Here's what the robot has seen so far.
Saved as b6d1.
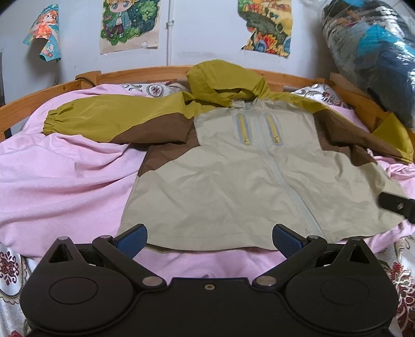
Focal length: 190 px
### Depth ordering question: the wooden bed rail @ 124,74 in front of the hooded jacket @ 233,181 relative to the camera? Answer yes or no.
no

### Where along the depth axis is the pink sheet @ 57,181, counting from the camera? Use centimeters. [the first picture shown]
20.7

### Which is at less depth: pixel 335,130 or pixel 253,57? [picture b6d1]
pixel 335,130

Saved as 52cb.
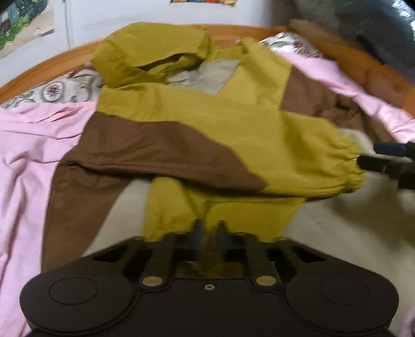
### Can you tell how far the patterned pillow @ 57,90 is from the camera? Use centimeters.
29.7

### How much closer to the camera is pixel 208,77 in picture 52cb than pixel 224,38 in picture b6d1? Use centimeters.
25.6

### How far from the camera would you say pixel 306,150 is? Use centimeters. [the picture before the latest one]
48.2

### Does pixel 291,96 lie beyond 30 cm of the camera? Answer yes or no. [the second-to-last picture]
yes

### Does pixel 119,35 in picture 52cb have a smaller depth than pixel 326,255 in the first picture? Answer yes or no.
no

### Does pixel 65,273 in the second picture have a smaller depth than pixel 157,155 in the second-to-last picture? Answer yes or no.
yes

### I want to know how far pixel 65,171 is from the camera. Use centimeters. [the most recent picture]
18.8

